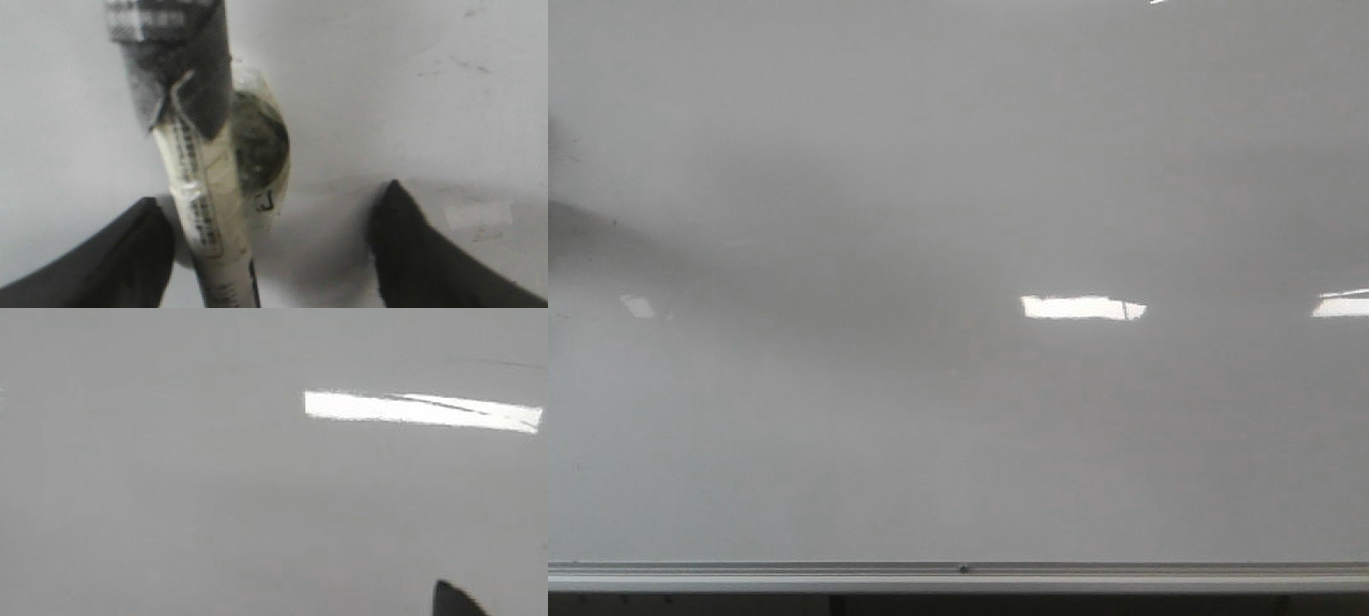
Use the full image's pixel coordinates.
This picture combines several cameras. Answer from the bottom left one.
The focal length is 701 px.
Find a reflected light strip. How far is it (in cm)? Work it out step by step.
Position in the image: (423, 411)
Edges: (303, 401), (541, 418)
Span in pixels = √((541 − 303)² + (418 − 401)²) = 239 px
Actual span ≈ 13.0 cm
Distance = focal length × actual span ÷ span in pixels = 701 × 13.0 ÷ 239 = 38.1 cm
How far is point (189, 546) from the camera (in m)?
0.411
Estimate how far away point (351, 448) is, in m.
0.396
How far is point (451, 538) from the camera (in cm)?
39.0
